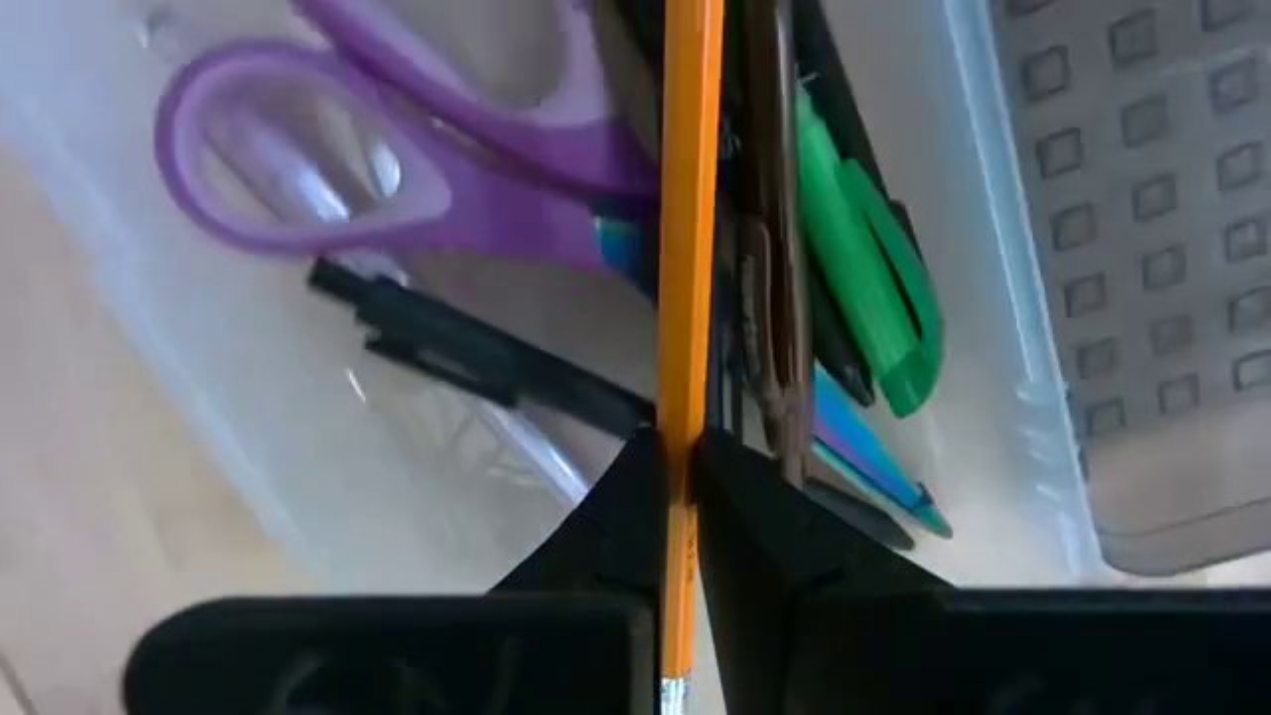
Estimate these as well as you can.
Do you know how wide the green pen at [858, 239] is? 1.8 centimeters
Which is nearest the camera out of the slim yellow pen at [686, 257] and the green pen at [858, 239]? The slim yellow pen
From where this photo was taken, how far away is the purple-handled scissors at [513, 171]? 11.4 centimeters
